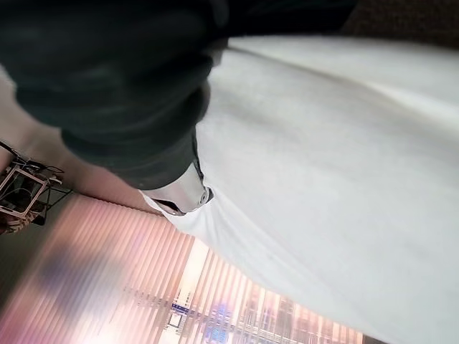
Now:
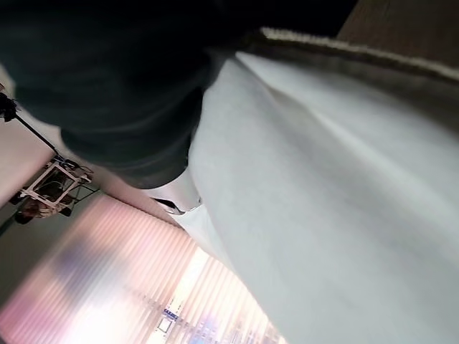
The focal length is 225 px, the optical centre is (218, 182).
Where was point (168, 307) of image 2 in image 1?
[175, 301]
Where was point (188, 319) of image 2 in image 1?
[200, 310]
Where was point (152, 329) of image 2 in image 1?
[162, 326]
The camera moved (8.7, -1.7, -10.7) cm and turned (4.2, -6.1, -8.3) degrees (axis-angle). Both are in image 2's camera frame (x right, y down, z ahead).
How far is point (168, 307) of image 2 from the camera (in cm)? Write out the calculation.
In image 1: (175, 301)
Lens distortion: small
Corrected for the turn = (175, 301) rotated by (-4.2, 6.1, 8.3) degrees = (180, 314)
Shift in x = 180 − 168 = 12 px
Pixels from centre = 180 − 218 = -38 px
Depth = (focal length × move right − pixels from centre × move ahead) ÷ shift = (225 × 8.7 − (-38) × (-10.7)) ÷ 12 = (1957.5 − 406.6) ÷ 12 = 1550.9 ÷ 12 = 129.2 cm
